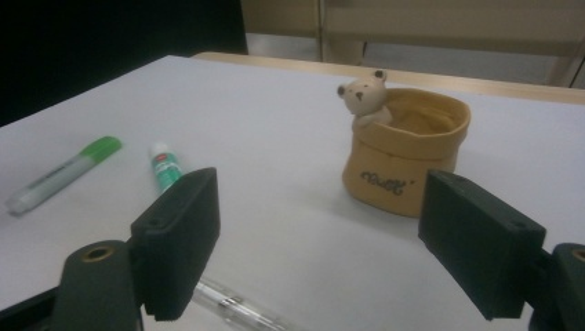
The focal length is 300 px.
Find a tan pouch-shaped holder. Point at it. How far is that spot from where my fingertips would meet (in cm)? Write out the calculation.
Where the fingertips would meet: at (315, 183), depth ≈ 11.2 cm
Tan pouch-shaped holder: at (400, 148), depth ≈ 19.8 cm
Forward = object depth − fingertip depth = 19.8 − 11.2 = 8.6 cm
Right of the fingertips ≈ 6.3 cm
Down from the fingertips ≈ -1.8 cm
Straight-line distance = √(forward² + right² + down²) = √(8.6² + 6.3² + (-1.8)²) = 10.8 cm
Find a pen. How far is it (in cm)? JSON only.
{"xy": [47, 185], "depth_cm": 29.9}
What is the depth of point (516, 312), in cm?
7.0
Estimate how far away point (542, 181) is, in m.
0.249
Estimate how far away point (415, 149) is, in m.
0.193
